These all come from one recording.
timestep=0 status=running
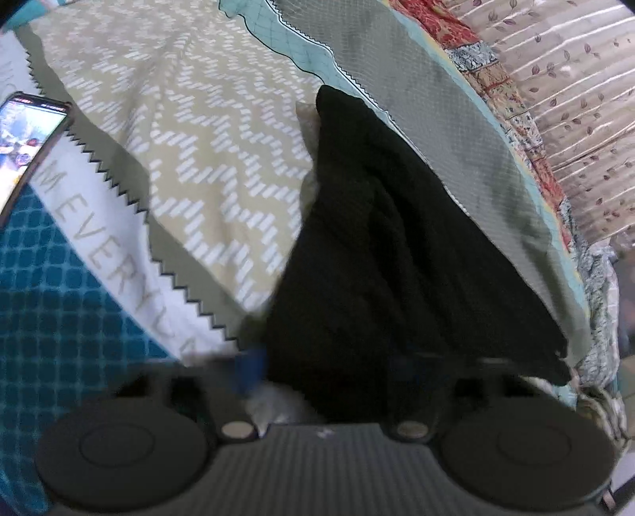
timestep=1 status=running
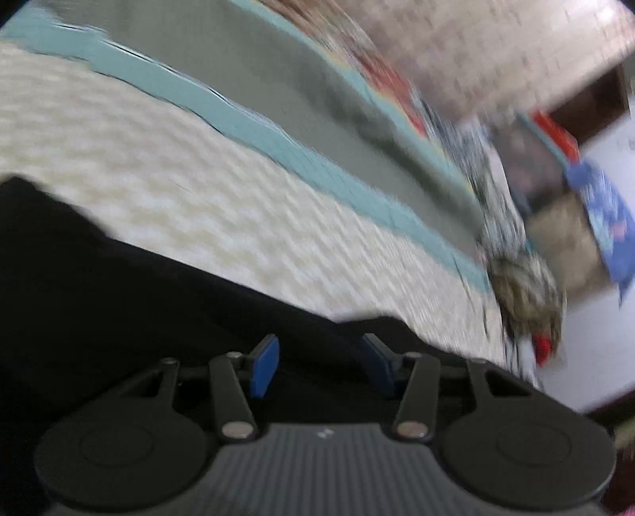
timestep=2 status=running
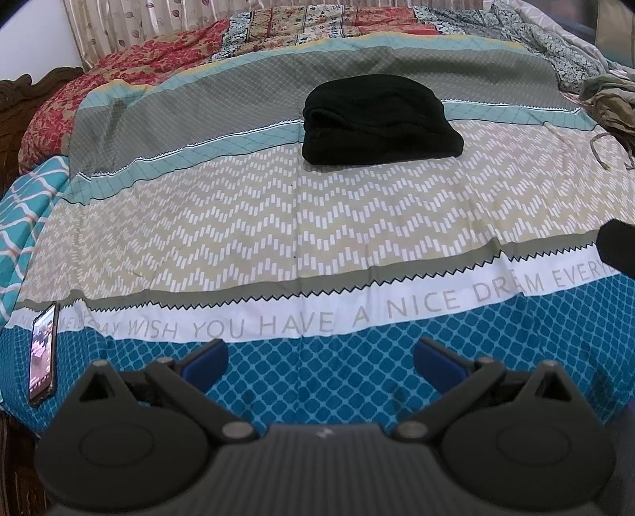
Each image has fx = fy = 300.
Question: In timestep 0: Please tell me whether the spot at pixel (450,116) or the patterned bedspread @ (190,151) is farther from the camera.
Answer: The spot at pixel (450,116).

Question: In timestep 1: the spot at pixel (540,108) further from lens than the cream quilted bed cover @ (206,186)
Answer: Yes.

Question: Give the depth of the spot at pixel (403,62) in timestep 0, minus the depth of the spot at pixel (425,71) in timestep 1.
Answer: -0.655 m.

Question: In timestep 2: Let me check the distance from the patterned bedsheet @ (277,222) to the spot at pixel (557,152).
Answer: 0.430 m.

